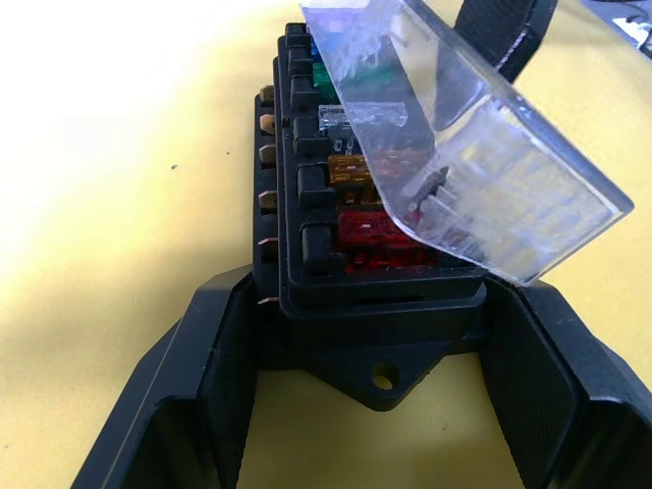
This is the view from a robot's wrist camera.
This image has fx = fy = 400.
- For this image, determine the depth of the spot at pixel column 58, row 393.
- 8.6 centimetres.
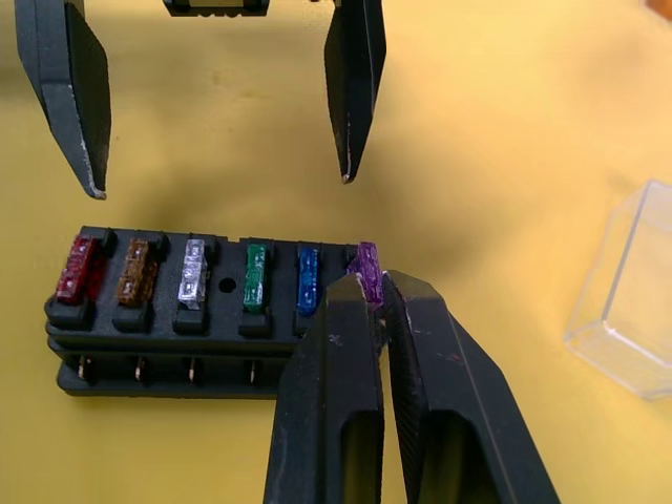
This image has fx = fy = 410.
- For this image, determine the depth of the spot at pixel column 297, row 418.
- 5.9 centimetres.
